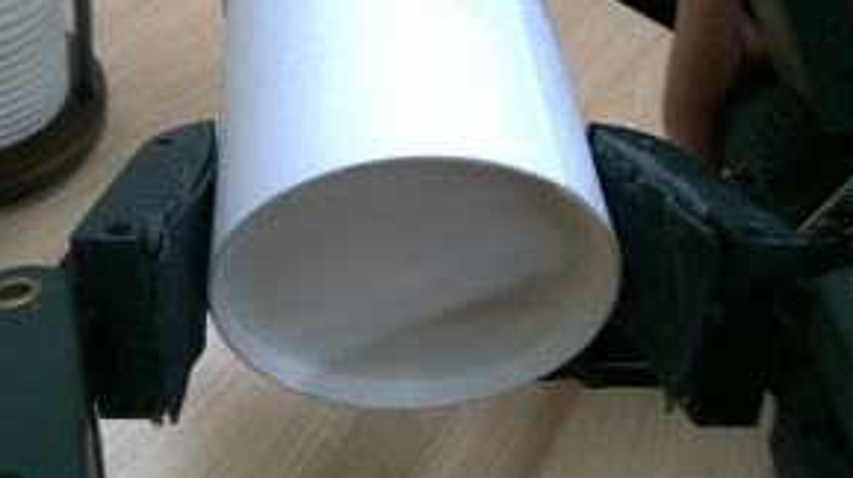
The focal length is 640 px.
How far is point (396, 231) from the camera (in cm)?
8.4
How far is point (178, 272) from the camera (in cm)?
8.0
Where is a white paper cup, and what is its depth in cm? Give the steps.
Location: (417, 252)
Edges: (222, 116), (577, 116)
Size in pixels = 577 − 222 = 355 px
Real size ≈ 5.0 cm
Distance from the camera = focal length × real size ÷ size in pixels = 640 × 5.0 ÷ 355 = 9.0 cm
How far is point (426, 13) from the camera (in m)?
0.087
